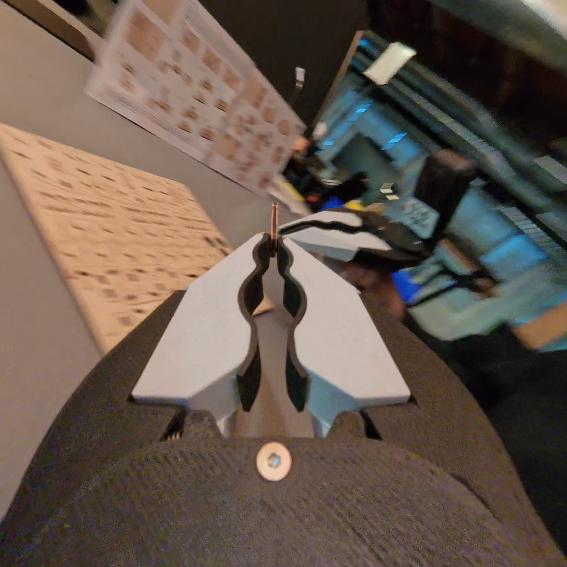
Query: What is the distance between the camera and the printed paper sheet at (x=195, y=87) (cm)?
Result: 38.7
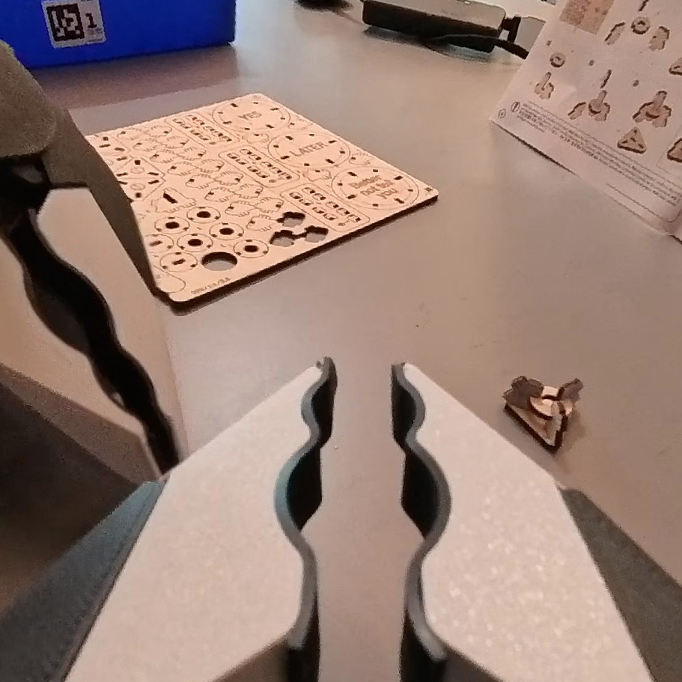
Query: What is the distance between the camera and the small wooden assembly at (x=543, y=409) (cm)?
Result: 23.5
